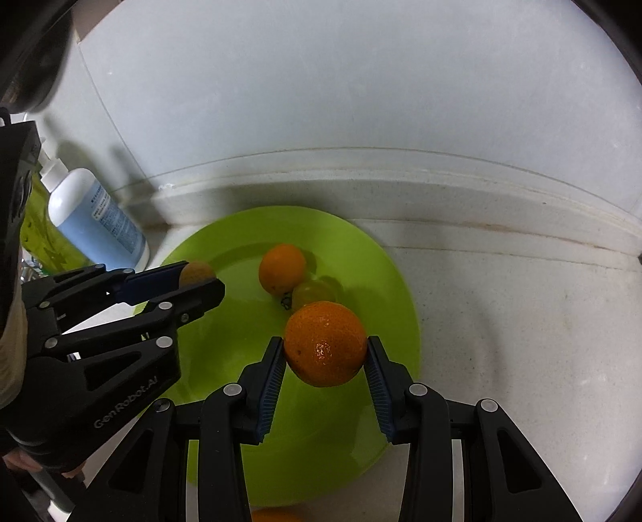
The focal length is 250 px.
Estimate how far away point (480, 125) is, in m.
0.13
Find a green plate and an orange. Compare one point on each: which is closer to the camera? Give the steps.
Green plate: at (324, 439), depth ~ 11.9 cm
Orange: at (324, 339), depth ~ 9.9 cm
Depths: 9.9 < 11.9
Answer: orange
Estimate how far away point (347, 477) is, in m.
0.10
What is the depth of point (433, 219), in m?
0.20
